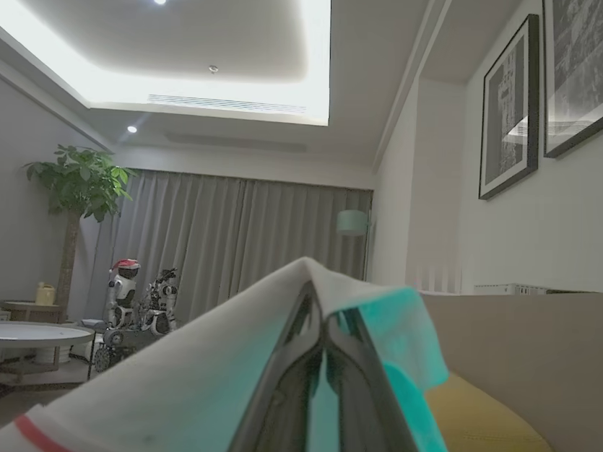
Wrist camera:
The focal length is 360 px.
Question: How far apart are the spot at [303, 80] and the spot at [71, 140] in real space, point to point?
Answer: 237 centimetres.

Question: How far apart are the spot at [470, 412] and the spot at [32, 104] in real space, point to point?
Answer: 388 centimetres.

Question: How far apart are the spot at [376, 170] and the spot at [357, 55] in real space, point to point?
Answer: 162 centimetres.

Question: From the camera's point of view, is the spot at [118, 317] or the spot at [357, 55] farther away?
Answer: The spot at [118, 317].

